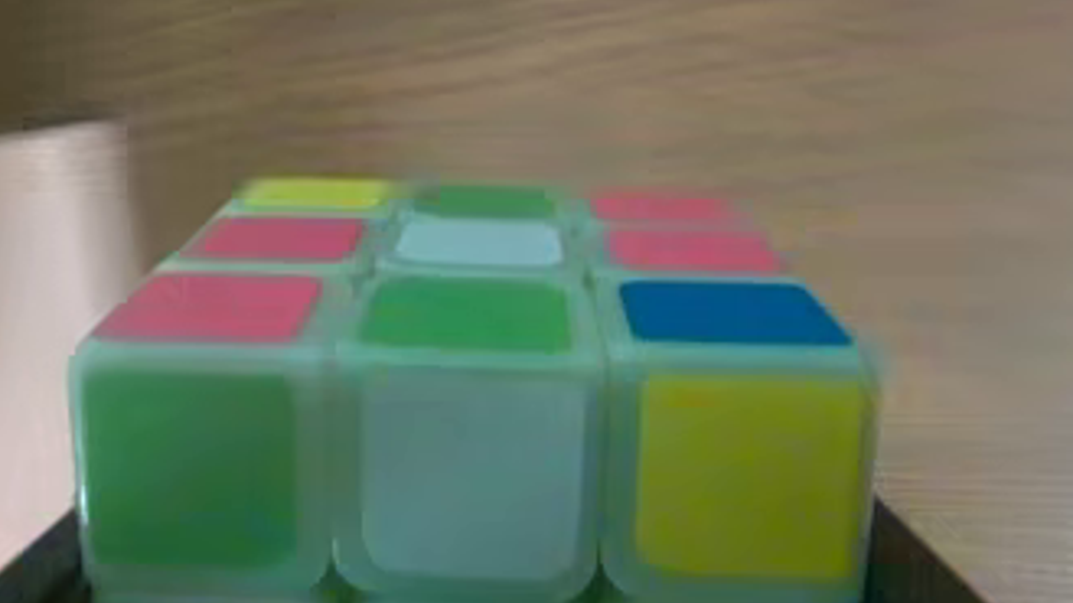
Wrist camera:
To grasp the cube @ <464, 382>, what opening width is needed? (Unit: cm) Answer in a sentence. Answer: The cube @ <464, 382> has a width of 1.7 centimetres.
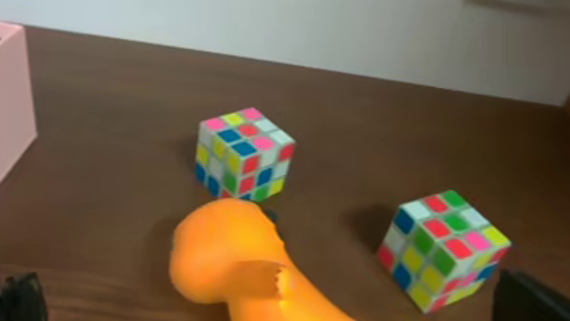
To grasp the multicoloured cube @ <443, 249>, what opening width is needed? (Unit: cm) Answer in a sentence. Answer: The multicoloured cube @ <443, 249> has a width of 8.3 centimetres.
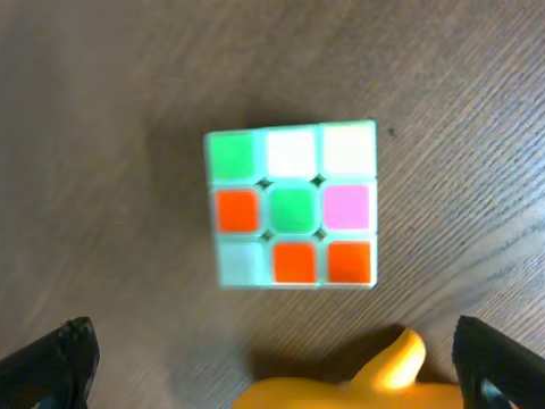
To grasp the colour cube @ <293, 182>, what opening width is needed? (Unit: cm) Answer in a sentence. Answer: The colour cube @ <293, 182> has a width of 5.6 centimetres.
